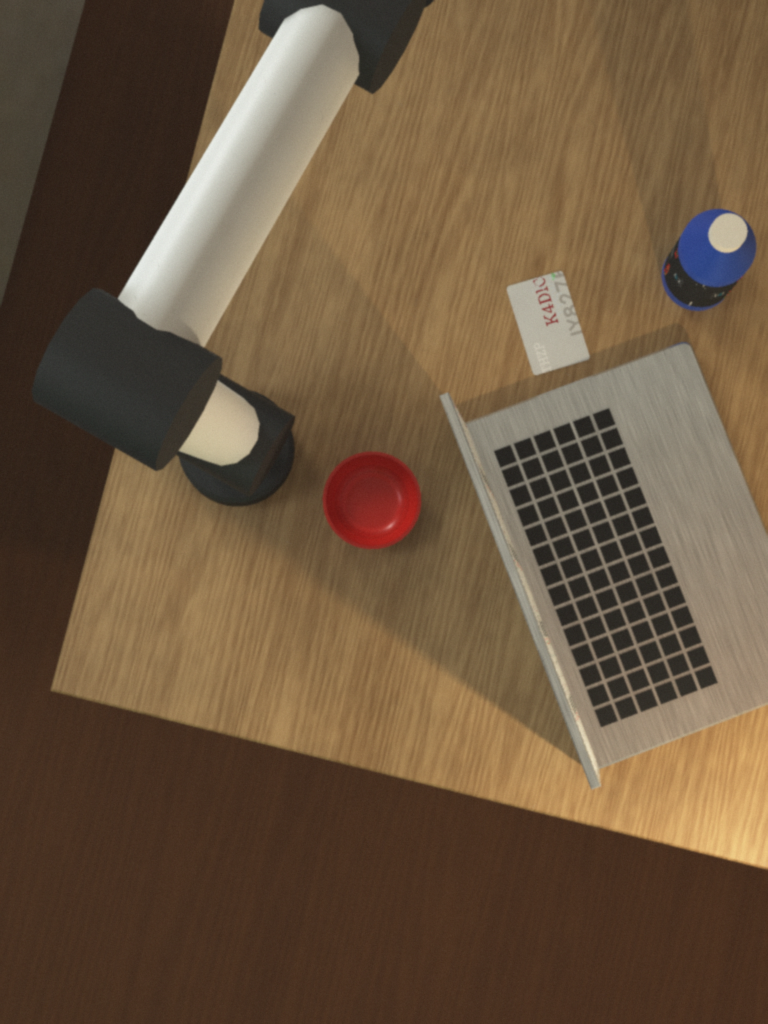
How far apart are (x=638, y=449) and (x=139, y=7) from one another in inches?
42.19

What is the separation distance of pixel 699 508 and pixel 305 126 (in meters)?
0.644

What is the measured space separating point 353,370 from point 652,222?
1.006 ft

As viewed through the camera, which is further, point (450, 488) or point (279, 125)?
point (450, 488)

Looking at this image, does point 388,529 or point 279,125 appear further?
point 388,529

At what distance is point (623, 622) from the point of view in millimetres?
1652

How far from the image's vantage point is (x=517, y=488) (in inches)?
65.58

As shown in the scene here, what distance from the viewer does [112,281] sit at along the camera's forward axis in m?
2.343

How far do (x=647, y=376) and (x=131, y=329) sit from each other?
70.8 centimetres

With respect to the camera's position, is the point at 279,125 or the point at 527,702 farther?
the point at 527,702

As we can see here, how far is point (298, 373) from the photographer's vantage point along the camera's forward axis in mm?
1690

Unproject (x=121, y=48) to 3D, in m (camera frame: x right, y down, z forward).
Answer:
(-0.335, -0.592, 2.378)

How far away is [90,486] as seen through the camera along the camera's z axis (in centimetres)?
231.3

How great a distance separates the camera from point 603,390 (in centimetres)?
167.7

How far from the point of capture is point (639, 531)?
1663 mm

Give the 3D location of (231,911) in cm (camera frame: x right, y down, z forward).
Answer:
(-18.5, 48.3, 225.4)

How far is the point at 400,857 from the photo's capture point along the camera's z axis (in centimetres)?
226.3

